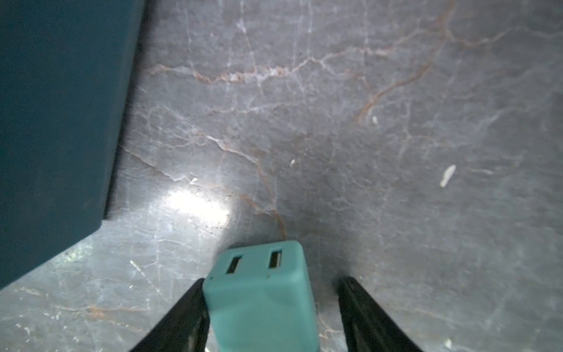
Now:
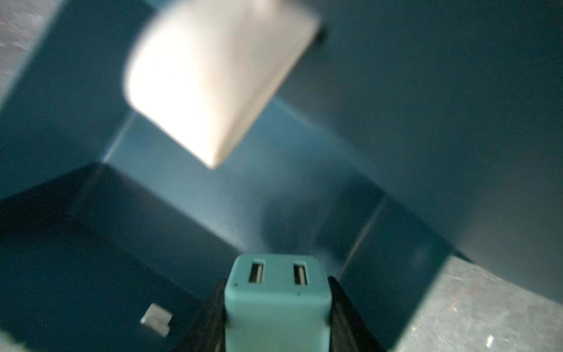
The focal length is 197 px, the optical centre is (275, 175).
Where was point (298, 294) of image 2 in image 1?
moved
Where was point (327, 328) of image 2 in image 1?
moved
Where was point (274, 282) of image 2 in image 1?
moved
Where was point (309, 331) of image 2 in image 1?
moved
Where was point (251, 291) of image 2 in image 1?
moved
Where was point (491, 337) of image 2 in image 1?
[451, 168]
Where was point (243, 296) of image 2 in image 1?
moved
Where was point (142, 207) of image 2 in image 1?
out of view
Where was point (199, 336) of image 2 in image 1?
on the gripper
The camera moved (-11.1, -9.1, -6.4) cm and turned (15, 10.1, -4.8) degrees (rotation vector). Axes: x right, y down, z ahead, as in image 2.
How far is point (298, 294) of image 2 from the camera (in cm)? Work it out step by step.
Match in image 1: it moved, so can't triangulate
Depth ≈ 7.2 cm
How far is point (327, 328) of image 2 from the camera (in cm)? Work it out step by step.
Match in image 1: it moved, so can't triangulate
Depth ≈ 7.3 cm
